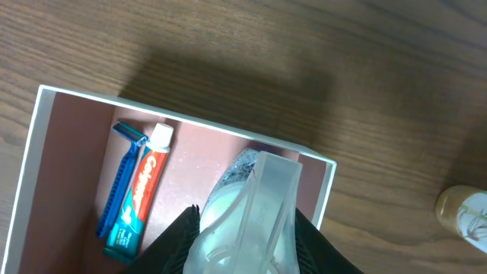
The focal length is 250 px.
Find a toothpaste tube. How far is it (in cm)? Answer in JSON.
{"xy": [120, 248], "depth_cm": 23.9}
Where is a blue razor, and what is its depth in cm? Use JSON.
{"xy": [138, 138], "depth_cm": 22.1}
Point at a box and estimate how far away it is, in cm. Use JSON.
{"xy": [74, 149], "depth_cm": 19.2}
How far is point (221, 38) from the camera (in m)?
0.235
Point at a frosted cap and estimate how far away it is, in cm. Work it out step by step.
Position in the image: (160, 139)
Edge pixels: (158, 146), (164, 124)
Size in the image = √((164 − 158)² + (146 − 124)²) = 23 px
Physical size ≈ 2.1 cm
Depth = focal length × physical size ÷ size in the image = 250 × 2.1 ÷ 23 = 22.8 cm
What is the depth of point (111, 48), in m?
0.238
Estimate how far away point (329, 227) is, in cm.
24.6
